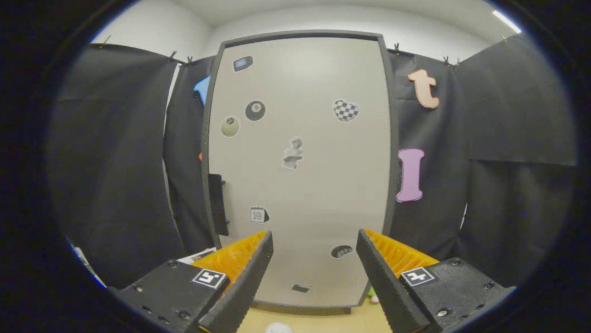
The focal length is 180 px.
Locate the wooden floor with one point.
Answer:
(337,327)

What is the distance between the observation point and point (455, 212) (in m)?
0.701

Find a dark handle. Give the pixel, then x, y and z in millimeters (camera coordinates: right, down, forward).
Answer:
(218, 204), at (-164, 91, 354)

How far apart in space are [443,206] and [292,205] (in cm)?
91.4

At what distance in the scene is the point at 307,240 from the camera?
1.118ft

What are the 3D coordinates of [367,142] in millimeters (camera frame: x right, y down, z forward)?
(128, -50, 305)

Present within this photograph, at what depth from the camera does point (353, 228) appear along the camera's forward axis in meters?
0.323

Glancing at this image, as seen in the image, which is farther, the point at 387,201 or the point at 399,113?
the point at 399,113

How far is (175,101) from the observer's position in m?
0.923

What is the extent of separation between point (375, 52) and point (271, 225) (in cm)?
46.8

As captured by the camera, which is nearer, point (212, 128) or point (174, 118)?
point (212, 128)

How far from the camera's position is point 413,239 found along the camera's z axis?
77.9 centimetres

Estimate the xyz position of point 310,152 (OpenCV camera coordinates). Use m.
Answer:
(0.027, -0.029, 0.324)

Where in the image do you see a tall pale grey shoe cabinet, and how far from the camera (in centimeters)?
(304,182), 33.1 centimeters

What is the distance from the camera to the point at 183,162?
0.932m

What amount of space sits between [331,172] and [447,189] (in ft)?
2.804

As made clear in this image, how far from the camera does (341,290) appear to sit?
1.129ft

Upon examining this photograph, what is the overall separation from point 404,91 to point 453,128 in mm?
367

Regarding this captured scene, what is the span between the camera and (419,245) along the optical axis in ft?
2.525
